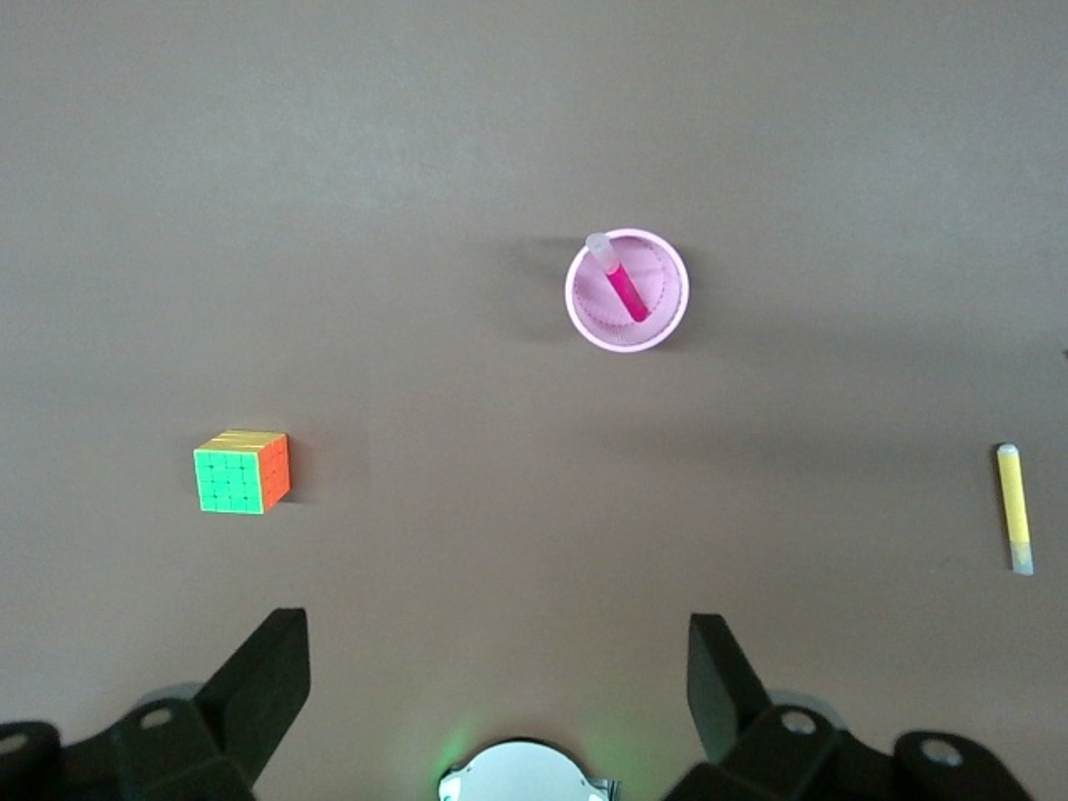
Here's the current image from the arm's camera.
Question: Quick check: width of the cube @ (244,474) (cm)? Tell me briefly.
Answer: The cube @ (244,474) has a width of 8.2 cm.

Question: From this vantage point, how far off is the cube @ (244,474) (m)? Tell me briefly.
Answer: The distance from the camera to the cube @ (244,474) is 0.568 m.

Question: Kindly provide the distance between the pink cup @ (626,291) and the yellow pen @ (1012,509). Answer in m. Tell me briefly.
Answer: Between the pink cup @ (626,291) and the yellow pen @ (1012,509), the distance is 0.418 m.

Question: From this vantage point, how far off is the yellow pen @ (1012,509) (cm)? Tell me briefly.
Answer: In camera coordinates, the yellow pen @ (1012,509) has a depth of 58.9 cm.

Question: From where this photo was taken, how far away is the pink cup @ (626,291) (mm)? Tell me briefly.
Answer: The range from the camera to the pink cup @ (626,291) is 511 mm.

